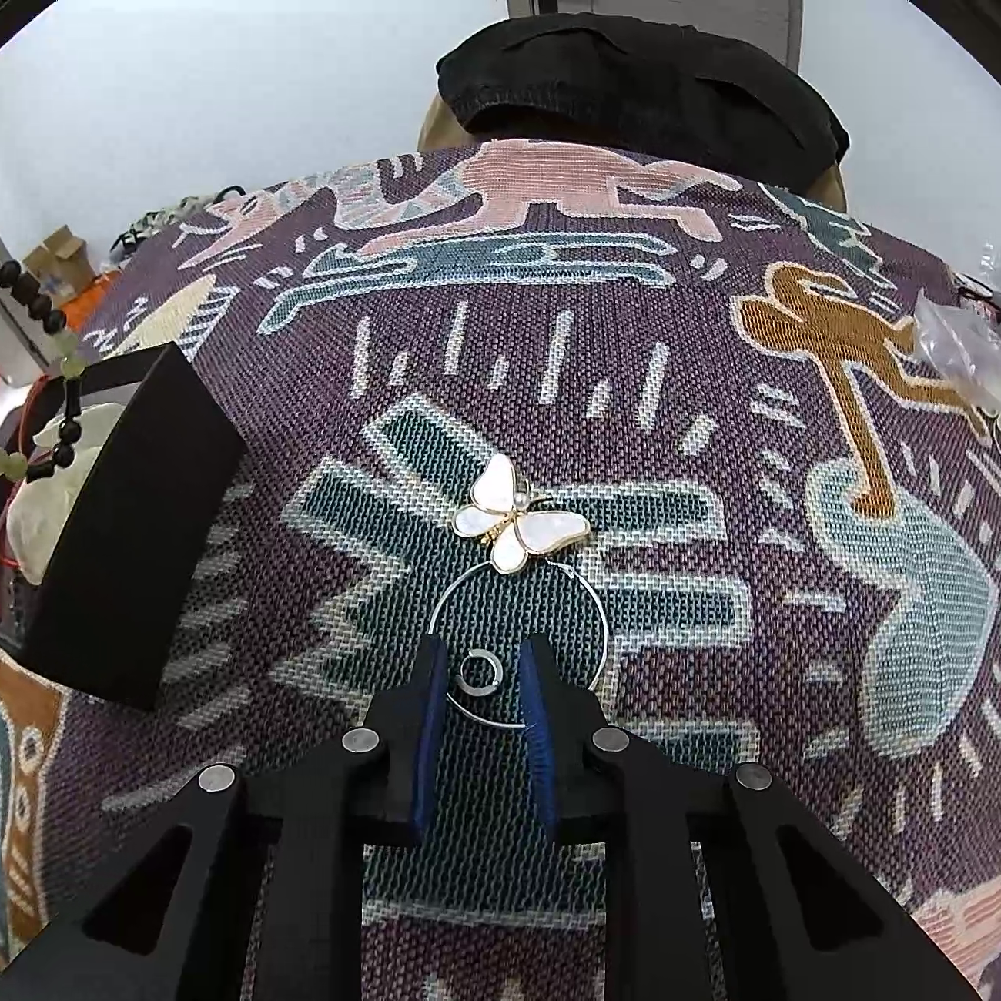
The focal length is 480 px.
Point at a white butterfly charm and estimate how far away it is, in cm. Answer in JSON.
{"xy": [500, 516], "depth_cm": 14.3}
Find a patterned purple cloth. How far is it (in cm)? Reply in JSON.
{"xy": [687, 349], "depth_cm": 18.0}
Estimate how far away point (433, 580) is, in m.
0.141
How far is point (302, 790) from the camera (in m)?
0.064
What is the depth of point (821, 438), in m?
0.152
